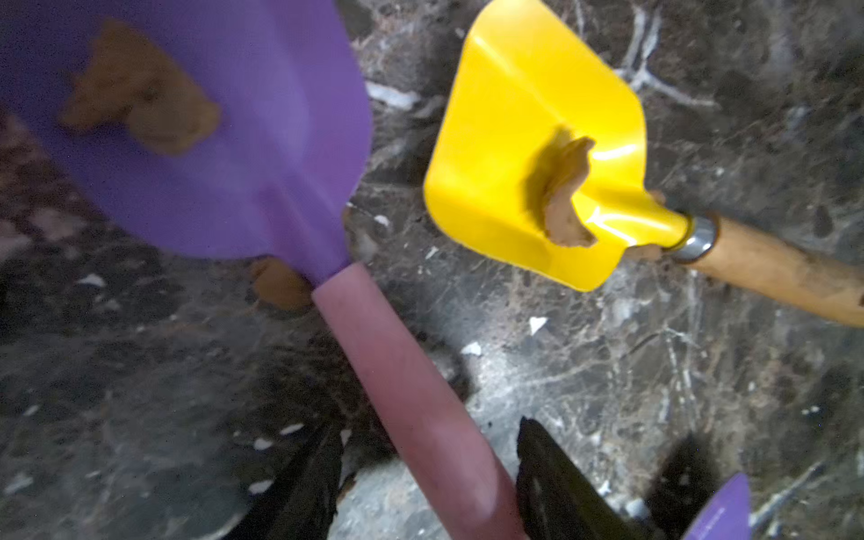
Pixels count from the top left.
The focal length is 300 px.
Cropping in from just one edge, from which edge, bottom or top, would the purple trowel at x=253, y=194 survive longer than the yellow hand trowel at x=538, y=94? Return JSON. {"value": "top"}
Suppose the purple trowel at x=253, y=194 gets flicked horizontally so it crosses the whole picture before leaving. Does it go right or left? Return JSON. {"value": "right"}
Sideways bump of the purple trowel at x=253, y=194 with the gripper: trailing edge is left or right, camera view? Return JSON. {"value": "right"}
